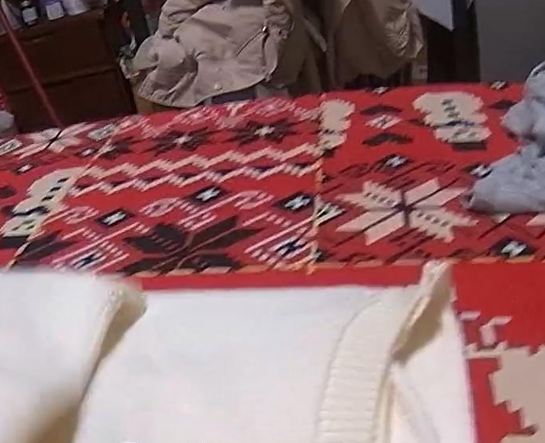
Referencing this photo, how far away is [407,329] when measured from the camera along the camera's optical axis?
26.1 cm

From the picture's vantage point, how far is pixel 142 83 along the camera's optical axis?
3.686ft

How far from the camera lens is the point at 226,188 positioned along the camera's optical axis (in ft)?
1.507

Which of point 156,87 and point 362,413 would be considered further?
point 156,87

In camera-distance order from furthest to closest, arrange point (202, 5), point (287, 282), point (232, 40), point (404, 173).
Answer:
point (202, 5)
point (232, 40)
point (404, 173)
point (287, 282)

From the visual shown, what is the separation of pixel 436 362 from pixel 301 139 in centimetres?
30.3

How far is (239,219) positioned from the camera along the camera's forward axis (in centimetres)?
41.3

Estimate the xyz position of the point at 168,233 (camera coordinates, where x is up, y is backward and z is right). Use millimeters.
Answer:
(-8, -411, -73)

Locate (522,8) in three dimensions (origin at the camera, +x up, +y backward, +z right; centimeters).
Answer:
(58.5, -142.3, 68.9)

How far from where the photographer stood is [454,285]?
1.034ft

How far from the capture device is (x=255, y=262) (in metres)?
0.364

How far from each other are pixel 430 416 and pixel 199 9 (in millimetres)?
1120

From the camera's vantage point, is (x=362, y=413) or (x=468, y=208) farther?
(x=468, y=208)

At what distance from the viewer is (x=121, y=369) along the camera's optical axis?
0.270 m

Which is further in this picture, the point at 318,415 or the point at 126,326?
the point at 126,326

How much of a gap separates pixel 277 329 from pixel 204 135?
1.065ft

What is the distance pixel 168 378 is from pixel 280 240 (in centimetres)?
14.5

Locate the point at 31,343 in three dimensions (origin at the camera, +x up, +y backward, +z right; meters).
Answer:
(-0.061, -0.276, -0.122)

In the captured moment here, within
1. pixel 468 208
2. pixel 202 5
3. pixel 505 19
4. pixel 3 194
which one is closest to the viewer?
pixel 468 208

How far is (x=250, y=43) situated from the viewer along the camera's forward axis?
1083 millimetres

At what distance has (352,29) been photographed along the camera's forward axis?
1.157 meters

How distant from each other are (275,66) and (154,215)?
27.47 inches

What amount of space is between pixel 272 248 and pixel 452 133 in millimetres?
219
